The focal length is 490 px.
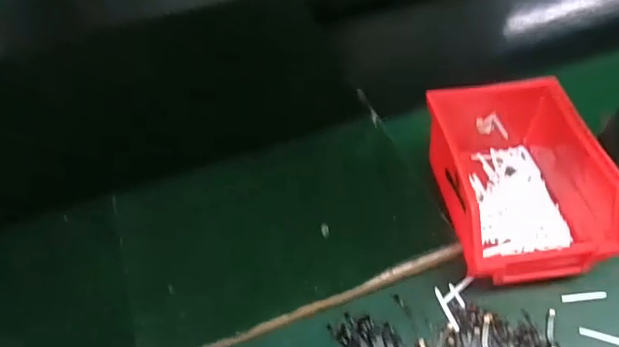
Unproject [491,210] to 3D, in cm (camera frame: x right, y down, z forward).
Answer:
(14.5, 3.0, 38.4)

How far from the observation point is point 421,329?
13.13 inches

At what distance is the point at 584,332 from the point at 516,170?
0.455ft

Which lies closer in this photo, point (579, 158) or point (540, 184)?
point (579, 158)

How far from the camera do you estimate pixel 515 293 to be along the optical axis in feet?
1.141

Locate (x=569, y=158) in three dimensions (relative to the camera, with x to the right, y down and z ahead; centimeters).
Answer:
(19.7, -1.1, 36.1)

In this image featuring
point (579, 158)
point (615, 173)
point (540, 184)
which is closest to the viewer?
point (615, 173)

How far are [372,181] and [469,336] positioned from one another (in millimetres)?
143

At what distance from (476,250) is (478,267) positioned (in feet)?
0.037

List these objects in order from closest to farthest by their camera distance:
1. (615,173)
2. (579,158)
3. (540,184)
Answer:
(615,173)
(579,158)
(540,184)

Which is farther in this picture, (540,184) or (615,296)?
(540,184)

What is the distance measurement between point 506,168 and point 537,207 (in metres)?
0.045

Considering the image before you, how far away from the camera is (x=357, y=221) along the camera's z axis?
0.388 meters

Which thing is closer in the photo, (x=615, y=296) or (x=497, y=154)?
(x=615, y=296)

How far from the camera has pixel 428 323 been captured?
33.6 centimetres

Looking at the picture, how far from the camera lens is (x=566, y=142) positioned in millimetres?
363

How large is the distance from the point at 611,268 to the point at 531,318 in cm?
8.1

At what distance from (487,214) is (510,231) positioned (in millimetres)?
22

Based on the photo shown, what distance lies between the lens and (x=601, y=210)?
33.0cm

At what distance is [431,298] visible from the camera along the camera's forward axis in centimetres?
34.6

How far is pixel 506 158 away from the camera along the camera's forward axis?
0.418 metres

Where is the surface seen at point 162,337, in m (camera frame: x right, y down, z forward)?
(-0.101, 0.114, 0.340)

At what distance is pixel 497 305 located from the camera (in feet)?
1.120
